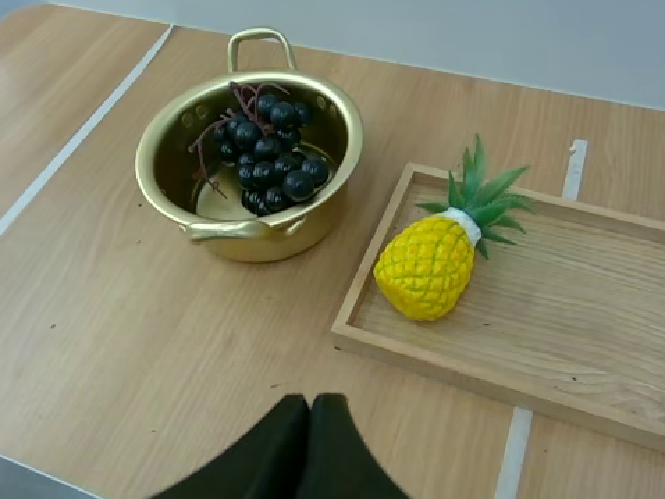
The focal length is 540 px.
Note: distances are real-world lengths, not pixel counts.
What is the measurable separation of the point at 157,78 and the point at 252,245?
0.28 m

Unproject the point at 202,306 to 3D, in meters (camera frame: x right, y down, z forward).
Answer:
(-0.096, 0.043, 0.408)

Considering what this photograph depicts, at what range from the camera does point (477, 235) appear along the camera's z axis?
35.5 centimetres

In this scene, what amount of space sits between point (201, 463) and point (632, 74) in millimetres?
459

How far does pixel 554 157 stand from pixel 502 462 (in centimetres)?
26.1

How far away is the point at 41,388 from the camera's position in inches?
15.20

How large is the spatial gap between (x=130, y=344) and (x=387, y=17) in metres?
0.36

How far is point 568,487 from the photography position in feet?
0.99

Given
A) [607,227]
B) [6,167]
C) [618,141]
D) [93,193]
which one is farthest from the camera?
[6,167]

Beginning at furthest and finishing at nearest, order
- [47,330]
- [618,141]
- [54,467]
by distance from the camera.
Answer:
1. [618,141]
2. [47,330]
3. [54,467]

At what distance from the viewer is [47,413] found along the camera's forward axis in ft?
1.23

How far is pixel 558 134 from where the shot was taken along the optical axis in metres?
0.46

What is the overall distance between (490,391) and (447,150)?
22.2 cm

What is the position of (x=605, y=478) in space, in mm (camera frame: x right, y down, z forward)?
(161, 136, 301)

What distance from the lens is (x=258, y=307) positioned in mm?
402

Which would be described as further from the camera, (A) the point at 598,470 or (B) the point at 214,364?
(B) the point at 214,364

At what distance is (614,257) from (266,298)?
0.838 ft

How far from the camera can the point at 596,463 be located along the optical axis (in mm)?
307

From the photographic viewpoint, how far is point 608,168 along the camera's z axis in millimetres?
435

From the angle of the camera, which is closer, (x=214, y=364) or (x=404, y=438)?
(x=404, y=438)

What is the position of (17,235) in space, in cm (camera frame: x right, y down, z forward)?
(-26.3, -1.1, 47.2)

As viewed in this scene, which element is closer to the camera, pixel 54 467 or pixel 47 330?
pixel 54 467

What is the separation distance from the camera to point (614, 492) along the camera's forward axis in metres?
0.30
